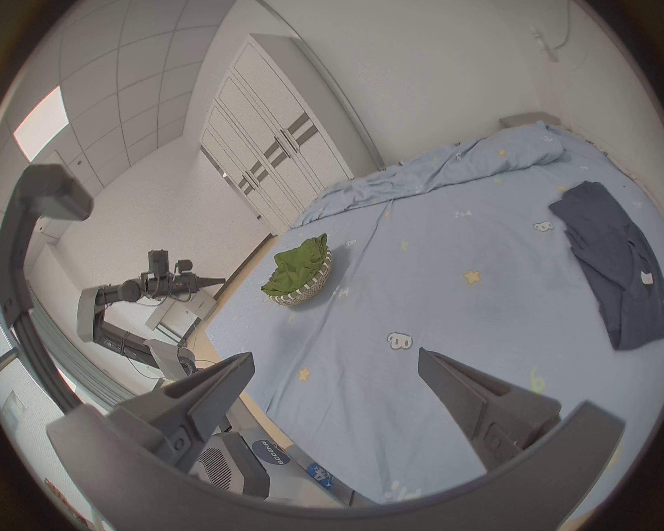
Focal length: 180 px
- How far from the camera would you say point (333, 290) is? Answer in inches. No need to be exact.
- 21 in.
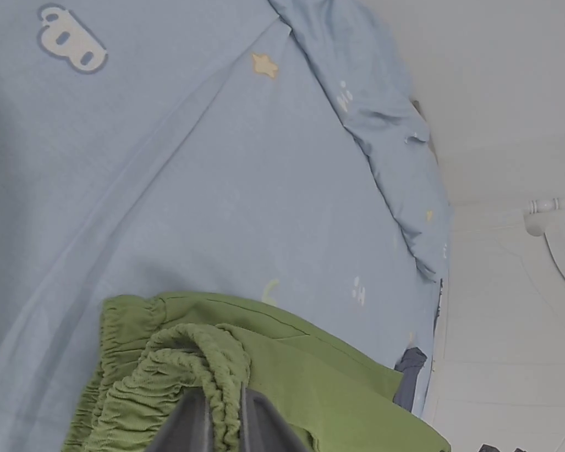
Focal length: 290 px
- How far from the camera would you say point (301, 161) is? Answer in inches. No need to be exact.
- 12 in.
